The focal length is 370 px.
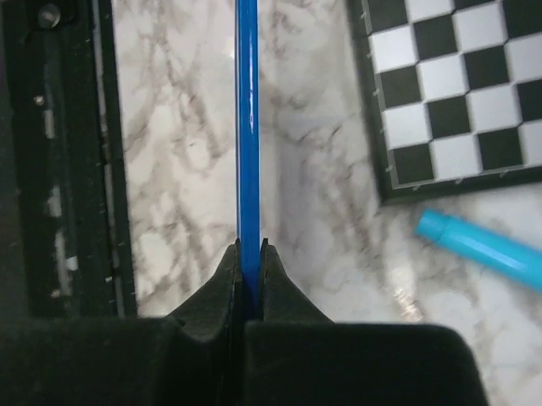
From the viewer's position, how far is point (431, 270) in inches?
13.55

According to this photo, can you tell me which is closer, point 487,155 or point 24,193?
point 487,155

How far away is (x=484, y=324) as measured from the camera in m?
0.333

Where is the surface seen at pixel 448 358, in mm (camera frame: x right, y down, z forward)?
(16, 14, 33)

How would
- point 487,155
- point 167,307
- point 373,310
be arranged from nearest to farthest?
point 487,155
point 373,310
point 167,307

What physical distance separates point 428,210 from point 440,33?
0.157 meters

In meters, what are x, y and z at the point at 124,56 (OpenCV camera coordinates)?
(-0.171, -0.171, 0.424)

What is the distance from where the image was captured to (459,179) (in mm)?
318

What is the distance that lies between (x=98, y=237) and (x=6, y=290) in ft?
0.502

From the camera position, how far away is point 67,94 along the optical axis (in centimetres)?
44.3

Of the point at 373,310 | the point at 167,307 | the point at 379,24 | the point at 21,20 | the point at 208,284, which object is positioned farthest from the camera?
the point at 21,20

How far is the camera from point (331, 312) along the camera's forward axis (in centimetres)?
36.8

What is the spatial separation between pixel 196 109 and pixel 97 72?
0.142 m

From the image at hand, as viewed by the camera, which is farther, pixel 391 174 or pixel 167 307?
pixel 167 307

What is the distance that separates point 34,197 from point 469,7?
0.514 m

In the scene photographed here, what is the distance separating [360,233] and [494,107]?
160 millimetres

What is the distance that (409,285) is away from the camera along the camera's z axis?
0.349 metres

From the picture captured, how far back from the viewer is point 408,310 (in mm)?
349

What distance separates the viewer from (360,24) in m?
0.338

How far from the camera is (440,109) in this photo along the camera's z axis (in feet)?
1.056

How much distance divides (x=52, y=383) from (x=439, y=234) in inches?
12.99

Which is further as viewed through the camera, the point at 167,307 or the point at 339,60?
the point at 167,307

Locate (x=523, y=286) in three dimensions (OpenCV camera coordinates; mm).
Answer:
(228, 75, 325)
